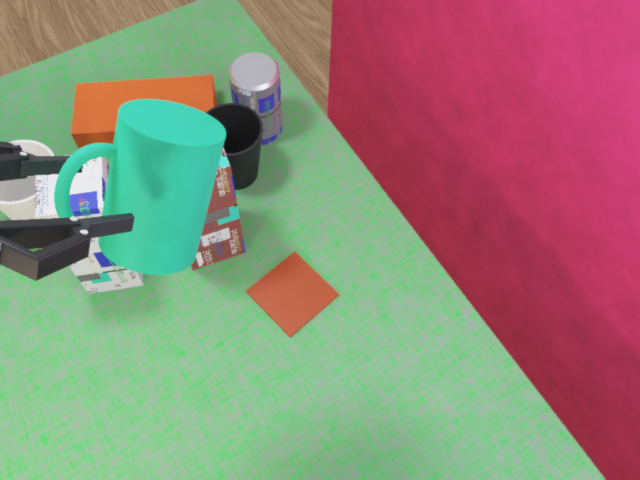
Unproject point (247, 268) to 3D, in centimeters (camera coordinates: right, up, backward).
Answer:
(-9.3, -3.6, -84.7)

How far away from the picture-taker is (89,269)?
2.533 ft

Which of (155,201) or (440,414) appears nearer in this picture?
(155,201)

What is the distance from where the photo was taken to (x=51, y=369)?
2.553 ft

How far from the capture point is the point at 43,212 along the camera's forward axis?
66.2cm

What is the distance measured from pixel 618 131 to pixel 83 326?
678 mm

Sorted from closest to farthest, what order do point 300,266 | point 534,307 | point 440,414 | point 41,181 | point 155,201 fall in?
point 155,201 < point 41,181 < point 440,414 < point 300,266 < point 534,307

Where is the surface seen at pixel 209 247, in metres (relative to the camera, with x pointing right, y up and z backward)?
(-0.135, -0.009, -0.810)

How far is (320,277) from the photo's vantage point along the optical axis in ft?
2.748

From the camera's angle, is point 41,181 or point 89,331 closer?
point 41,181

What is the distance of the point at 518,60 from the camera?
34.31 inches

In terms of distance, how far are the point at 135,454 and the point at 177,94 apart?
1.574ft

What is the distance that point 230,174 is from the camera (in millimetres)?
699

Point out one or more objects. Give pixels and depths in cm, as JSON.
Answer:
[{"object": "cup", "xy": [239, 139], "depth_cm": 90.1}, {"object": "tile", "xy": [292, 294], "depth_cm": 82.5}]

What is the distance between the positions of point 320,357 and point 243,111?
33.0 cm

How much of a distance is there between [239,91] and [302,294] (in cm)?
27.1

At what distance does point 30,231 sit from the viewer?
1.279ft

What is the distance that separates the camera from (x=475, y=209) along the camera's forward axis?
1152mm
